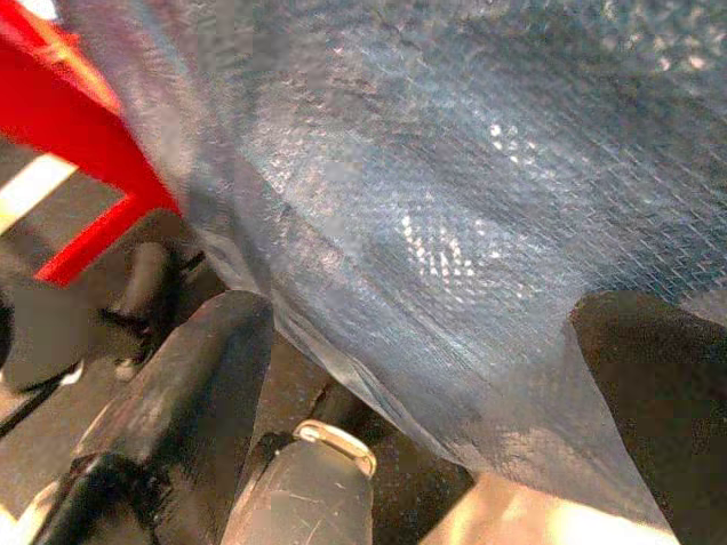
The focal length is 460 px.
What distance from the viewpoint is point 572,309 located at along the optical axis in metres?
0.103

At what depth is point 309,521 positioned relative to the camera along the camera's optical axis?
0.619 ft

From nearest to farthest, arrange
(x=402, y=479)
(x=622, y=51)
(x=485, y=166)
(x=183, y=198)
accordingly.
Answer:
(x=622, y=51)
(x=485, y=166)
(x=183, y=198)
(x=402, y=479)

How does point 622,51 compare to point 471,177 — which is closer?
point 622,51

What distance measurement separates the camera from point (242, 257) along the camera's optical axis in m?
0.266

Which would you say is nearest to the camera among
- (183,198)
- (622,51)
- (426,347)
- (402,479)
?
(622,51)

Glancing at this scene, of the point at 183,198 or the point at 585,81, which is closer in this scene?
the point at 585,81

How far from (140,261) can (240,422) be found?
61.4 centimetres

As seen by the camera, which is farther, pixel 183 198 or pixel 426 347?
pixel 183 198

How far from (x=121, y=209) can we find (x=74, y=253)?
69mm

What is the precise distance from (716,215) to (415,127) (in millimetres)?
53

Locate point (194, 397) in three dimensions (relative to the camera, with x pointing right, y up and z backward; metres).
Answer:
(-0.023, -0.017, -0.062)

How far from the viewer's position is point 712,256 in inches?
3.10

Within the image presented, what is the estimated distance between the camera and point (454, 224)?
105 mm

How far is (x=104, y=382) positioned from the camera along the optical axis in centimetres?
63.5

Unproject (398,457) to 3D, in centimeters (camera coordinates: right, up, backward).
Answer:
(4.5, -23.9, -59.9)

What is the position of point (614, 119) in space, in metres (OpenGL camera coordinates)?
(0.038, 0.023, -0.070)

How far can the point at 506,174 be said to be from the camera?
0.086 metres

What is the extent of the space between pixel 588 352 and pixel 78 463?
0.092 meters

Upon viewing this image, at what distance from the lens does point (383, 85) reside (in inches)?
3.41

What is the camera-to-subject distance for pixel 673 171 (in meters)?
0.072

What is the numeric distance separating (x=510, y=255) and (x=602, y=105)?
0.127 feet

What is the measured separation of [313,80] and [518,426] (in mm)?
130
